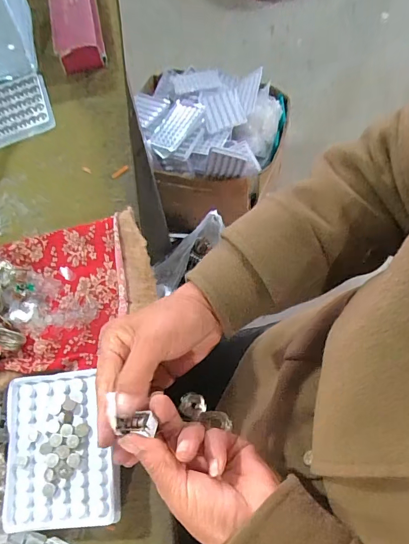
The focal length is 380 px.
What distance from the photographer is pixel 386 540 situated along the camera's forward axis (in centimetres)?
20.2

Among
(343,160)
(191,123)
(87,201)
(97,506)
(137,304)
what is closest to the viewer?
(97,506)

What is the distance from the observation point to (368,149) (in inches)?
12.72

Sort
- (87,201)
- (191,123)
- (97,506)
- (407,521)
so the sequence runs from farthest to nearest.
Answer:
(191,123) → (87,201) → (97,506) → (407,521)

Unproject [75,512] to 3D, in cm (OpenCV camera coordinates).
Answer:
(-10.6, 19.7, 27.2)

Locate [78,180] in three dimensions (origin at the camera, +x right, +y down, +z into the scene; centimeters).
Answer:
(-14.7, -9.7, 46.2)

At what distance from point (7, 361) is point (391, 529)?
1.075ft

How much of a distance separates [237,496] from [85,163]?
15.59 inches

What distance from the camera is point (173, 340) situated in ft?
0.87

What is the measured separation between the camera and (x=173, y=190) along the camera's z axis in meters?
1.02

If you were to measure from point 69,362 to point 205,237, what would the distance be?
0.79 m

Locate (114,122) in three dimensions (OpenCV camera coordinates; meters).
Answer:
(-0.109, -0.167, 0.489)

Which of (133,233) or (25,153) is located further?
(25,153)

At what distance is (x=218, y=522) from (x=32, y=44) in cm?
58.9

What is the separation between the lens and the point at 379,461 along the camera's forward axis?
197mm

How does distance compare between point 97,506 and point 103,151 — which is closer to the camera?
point 97,506

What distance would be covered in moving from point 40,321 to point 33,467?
0.14 m

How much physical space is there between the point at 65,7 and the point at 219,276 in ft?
1.45

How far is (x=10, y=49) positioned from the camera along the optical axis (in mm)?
500

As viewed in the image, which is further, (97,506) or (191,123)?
(191,123)

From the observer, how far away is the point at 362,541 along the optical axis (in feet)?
0.70

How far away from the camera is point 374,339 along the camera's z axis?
201 millimetres

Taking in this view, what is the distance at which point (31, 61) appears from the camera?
20.79 inches
